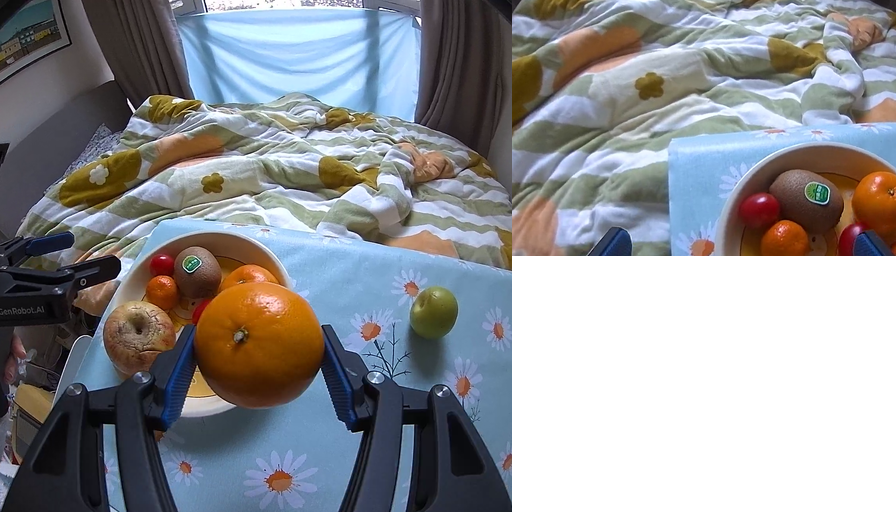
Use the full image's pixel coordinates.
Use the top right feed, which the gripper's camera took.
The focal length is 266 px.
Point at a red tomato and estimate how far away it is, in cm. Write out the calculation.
Pixel: (758, 210)
Endpoints: (738, 210), (779, 210)
Apparent size = 779 − 738 = 41 px
Actual size ≈ 3.2 cm
Distance = focal length × actual size / apparent size = 266 × 3.2 / 41 = 20.8 cm
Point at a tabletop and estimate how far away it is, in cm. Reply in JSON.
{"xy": [703, 167], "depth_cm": 26.0}
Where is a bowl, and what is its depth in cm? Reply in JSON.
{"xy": [831, 152], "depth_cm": 24.1}
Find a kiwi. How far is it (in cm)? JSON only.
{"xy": [806, 195], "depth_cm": 20.1}
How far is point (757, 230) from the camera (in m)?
0.217
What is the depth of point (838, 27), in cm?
70.8
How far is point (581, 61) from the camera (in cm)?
54.0
